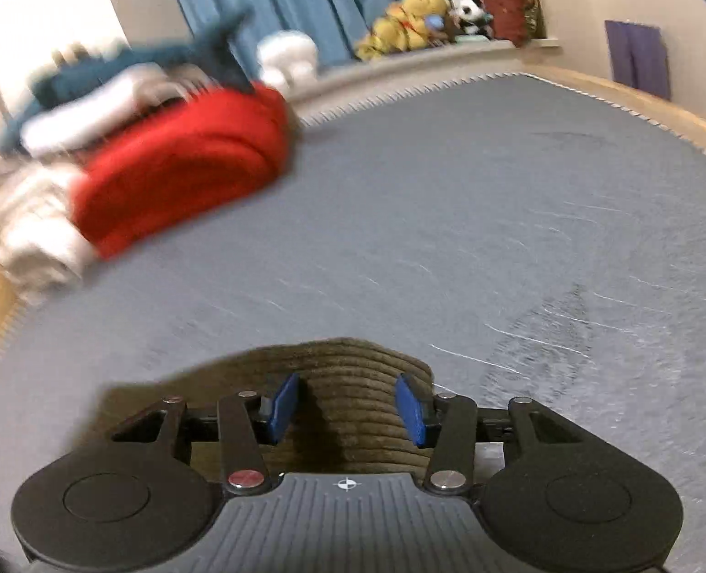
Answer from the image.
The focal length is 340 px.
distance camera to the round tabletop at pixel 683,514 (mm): not found
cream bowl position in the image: not in frame
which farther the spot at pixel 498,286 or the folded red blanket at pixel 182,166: folded red blanket at pixel 182,166
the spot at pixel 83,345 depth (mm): 525
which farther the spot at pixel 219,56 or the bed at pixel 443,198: spot at pixel 219,56
